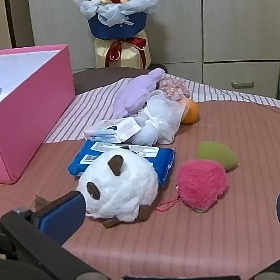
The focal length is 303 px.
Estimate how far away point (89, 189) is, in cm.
28.3
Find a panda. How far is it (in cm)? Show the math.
Pixel: (117, 187)
Edges: (91, 163), (139, 209)
Apparent span = sqrt((139 - 91)^2 + (209 - 163)^2) = 66 px
Physical span: about 6.7 cm
Distance from the camera = focal length * physical span / apparent span = 303 * 6.7 / 66 = 30.8 cm
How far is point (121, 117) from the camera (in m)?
0.439
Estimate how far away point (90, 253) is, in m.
0.272
